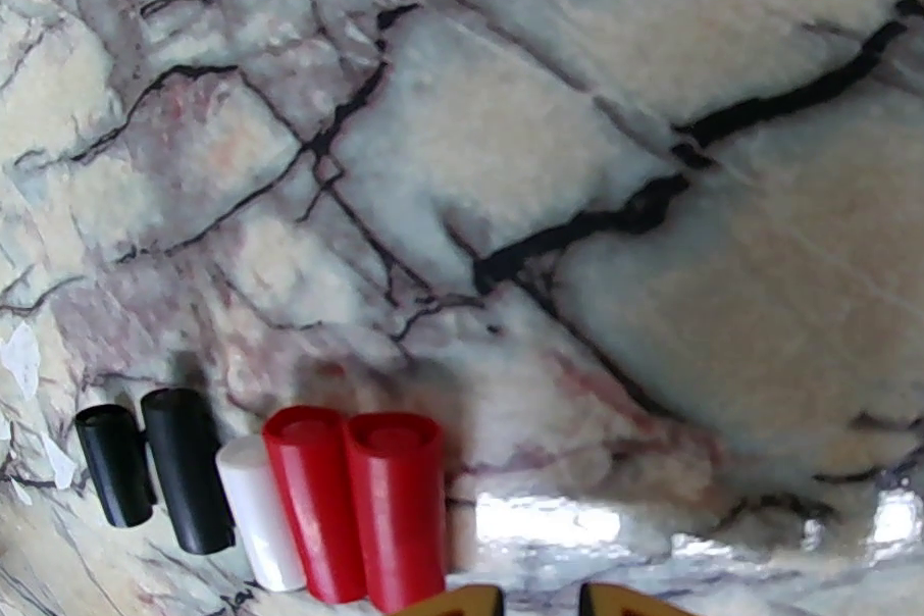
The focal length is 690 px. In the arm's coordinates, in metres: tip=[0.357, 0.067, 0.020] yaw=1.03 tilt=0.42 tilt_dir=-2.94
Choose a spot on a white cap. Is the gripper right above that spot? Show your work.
White cap: pixel (261, 511)
Spot straight below the gripper: (596, 494)
Gap right in the image ≈ -0.063 m
Gap up in the image ≈ -0.012 m
Image right, in the arm's axes = (cos(yaw), sin(yaw)) = (cos(1.03), sin(1.03)) = (0.515, 0.857)
Image up, in the arm's axes = (-sin(yaw), cos(yaw)) = (-0.857, 0.515)
Move = gap right × image right + gap up × image up = -0.063 × (0.515, 0.857) + (-0.012) × (-0.857, 0.515) = (-0.022, -0.060) m
New position = tip + move = (0.357, 0.067) + (-0.022, -0.060) = (0.335, 0.007) m
Length of the move = √((-0.022)² + (-0.060)²) = 0.064 m
Lined up (within 0.02 m)? 0.064 ≥ 0.02, so no
